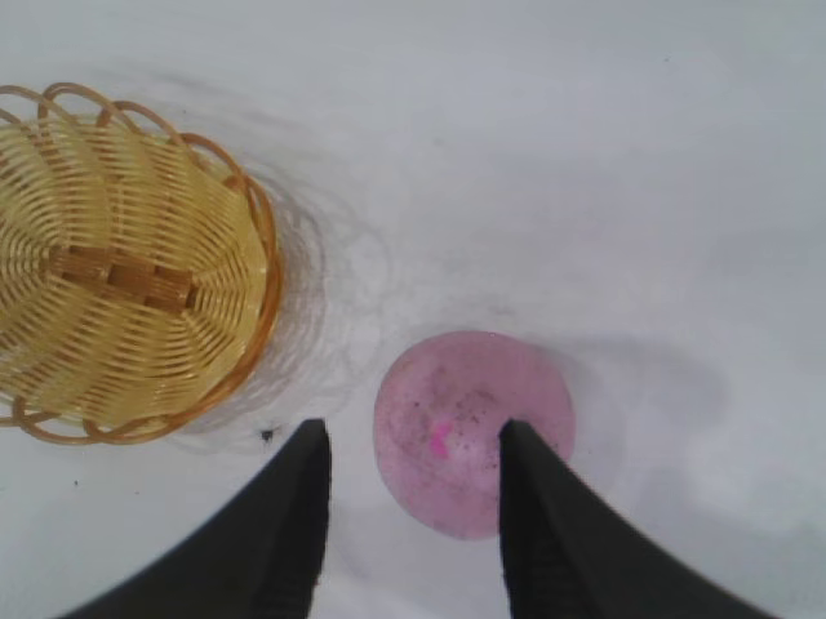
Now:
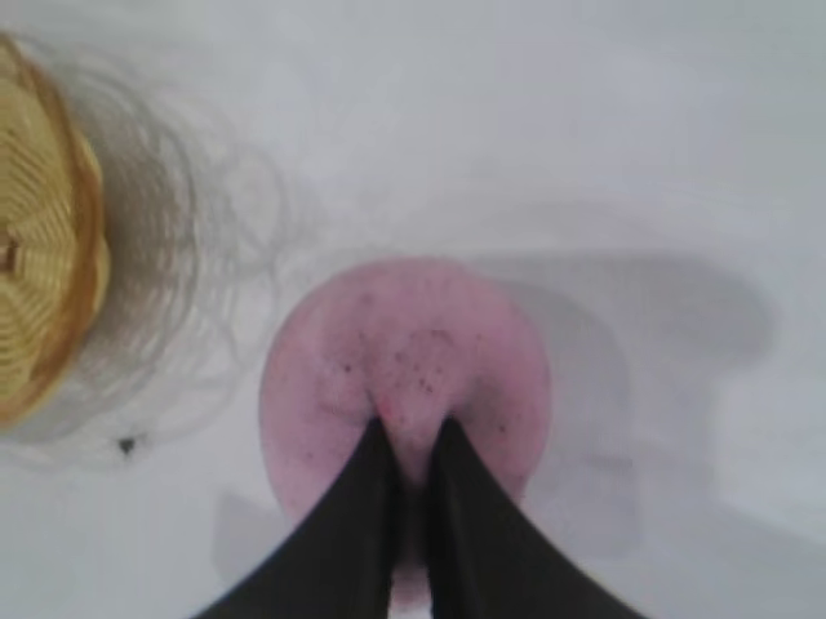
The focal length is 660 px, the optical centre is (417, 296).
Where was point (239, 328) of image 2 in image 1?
[354, 353]
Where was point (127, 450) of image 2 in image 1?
[267, 439]
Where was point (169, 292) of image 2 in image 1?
[303, 326]
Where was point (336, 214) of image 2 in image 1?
[426, 276]
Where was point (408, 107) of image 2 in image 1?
[479, 205]
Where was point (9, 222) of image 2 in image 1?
[192, 273]
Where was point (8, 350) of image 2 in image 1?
[186, 363]
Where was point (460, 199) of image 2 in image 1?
[514, 268]
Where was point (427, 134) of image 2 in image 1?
[493, 224]
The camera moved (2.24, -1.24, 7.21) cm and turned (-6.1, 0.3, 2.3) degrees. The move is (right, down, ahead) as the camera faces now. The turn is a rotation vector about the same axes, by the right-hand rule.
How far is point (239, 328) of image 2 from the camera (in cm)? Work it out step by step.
Match in image 1: (354, 353)
Lens distortion: small
Corrected for the turn = (354, 353) rotated by (6.1, -0.3, -2.3) degrees = (352, 285)
Shift in x = 352 - 239 = 113 px
Pixels from centre = 352 - 417 = -65 px
Depth = (focal length · move right - pixels from centre · move ahead) / shift = (660 · 2.24 - (-65) · 7.21) / 113 = (1478.4 - (-468.65)) / 113 = 1947.05 / 113 = 17.2 cm
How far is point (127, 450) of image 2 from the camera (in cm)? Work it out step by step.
Match in image 1: (267, 439)
Lens distortion: small
Corrected for the turn = (267, 439) rotated by (6.1, -0.3, -2.3) degrees = (270, 373)
Shift in x = 270 - 127 = 143 px
Pixels from centre = 270 - 417 = -147 px
Depth = (focal length · move right - pixels from centre · move ahead) / shift = (660 · 2.24 - (-147) · 7.21) / 143 = (1478.4 - (-1059.87)) / 143 = 2538.27 / 143 = 17.8 cm
